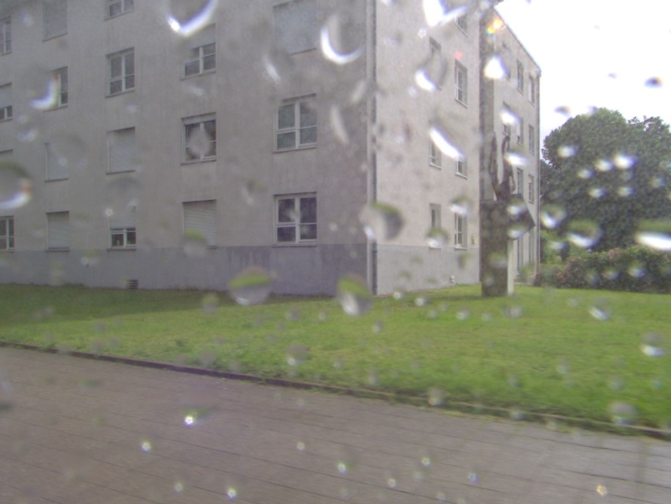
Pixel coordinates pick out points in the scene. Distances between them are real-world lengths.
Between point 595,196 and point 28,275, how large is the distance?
65084 millimetres

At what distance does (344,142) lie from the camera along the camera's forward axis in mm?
16405

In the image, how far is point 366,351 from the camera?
765 cm

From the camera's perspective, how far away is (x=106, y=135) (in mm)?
21335

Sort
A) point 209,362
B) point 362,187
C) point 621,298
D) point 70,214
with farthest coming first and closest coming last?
point 70,214 > point 621,298 > point 362,187 > point 209,362

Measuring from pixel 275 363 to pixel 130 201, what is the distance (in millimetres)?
15612

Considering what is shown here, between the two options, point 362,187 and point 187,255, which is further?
point 187,255

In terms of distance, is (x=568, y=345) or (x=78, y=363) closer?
(x=78, y=363)

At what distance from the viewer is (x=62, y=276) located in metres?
22.6

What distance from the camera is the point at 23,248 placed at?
23894 millimetres

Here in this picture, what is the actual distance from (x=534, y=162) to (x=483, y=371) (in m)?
30.6

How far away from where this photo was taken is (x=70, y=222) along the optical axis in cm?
2255

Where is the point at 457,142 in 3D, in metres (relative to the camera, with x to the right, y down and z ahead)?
(4.67, -4.08, 23.24)

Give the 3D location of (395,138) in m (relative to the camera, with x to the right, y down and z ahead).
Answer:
(1.76, -3.22, 17.68)

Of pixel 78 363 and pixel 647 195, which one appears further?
pixel 647 195

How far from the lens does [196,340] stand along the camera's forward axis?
856 cm

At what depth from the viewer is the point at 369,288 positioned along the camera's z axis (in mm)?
16107

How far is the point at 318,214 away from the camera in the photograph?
16.8 metres

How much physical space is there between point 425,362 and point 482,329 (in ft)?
11.2

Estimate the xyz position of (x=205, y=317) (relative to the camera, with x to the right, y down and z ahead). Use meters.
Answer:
(-2.70, 1.30, 11.91)

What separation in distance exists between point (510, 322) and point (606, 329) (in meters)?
1.61

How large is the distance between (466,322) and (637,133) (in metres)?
62.1

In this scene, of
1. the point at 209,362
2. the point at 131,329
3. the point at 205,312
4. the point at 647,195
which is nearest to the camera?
the point at 209,362
